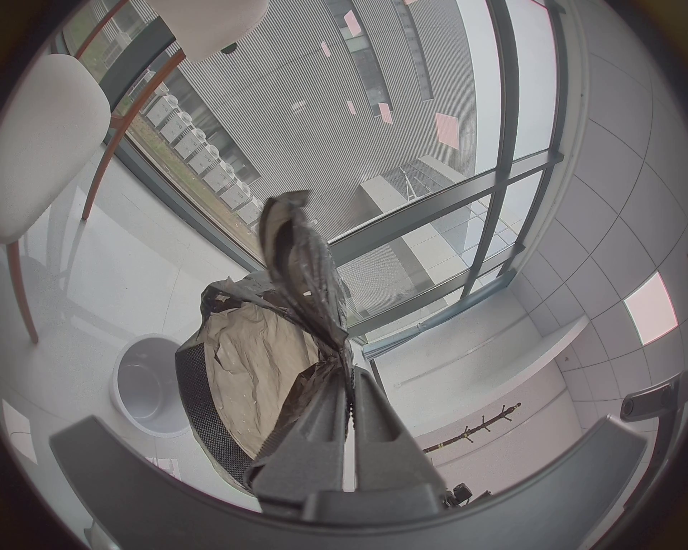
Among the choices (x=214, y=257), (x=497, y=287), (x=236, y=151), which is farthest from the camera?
(x=497, y=287)

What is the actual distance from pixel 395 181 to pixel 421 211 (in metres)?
0.274

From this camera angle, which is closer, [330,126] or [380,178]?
[330,126]

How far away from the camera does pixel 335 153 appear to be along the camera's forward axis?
2.568 feet

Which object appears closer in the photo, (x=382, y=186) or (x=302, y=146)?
(x=302, y=146)

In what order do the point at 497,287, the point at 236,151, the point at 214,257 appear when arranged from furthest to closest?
the point at 497,287, the point at 214,257, the point at 236,151

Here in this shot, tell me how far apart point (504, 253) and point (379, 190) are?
241.1 centimetres

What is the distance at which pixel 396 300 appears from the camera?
214.0cm

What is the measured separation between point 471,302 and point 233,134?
345.1 cm

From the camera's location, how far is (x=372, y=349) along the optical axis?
277.3 centimetres

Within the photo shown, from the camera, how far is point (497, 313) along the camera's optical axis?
2606 millimetres

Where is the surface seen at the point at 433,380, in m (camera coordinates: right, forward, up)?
(1.432, 2.533, -1.672)

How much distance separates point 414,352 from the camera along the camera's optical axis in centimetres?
279.6

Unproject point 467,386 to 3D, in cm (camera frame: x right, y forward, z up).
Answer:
(196.6, 233.2, -175.3)

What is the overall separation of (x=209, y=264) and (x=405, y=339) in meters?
2.746

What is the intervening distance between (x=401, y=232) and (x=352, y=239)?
323mm

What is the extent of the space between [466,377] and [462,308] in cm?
112.2

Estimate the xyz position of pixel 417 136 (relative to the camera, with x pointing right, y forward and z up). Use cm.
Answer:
(38.7, 79.1, 72.9)

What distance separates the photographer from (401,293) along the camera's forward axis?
203.4 centimetres

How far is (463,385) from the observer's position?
2.355m

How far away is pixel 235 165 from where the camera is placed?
0.683 meters

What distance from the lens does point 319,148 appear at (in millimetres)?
743
